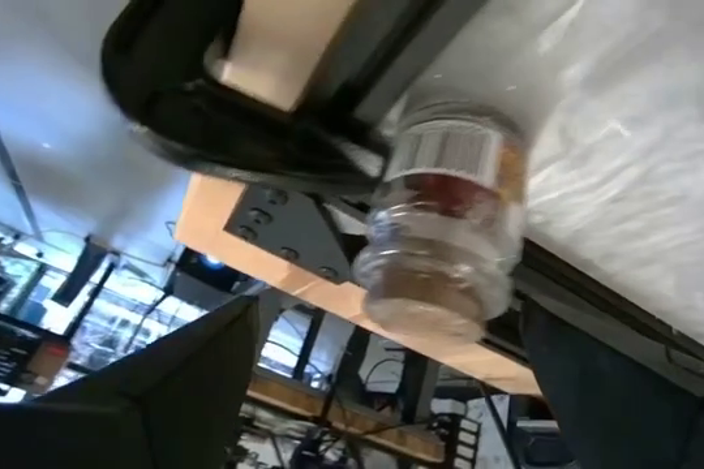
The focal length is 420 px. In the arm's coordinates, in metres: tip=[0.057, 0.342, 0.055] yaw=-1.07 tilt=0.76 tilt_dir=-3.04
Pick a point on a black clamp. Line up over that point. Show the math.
Black clamp: pixel (213, 97)
Going straight down, the gripper lands at: (392, 312)
Offset right in the picture ≈ -0.060 m
Offset up in the picture ≈ 0.028 m
Picture right, in the arm's axes = (cos(yaw), sin(yaw)) = (cos(-1.07), sin(-1.07)) = (0.480, -0.877)
Picture up, in the arm's axes = (-sin(yaw), cos(yaw)) = (0.877, 0.480)
Move = offset right · picture right + offset up · picture up = -0.060 · (0.480, -0.877) + 0.028 · (0.877, 0.480) = (-0.004, 0.066) m
Target = tip + move = (0.057, 0.342) + (-0.004, 0.066) = (0.053, 0.408) m
Length of the move = √((-0.004)² + 0.066²) = 0.066 m
Lined up to begin with (within 0.02 m)? 0.066 ≥ 0.02, so no
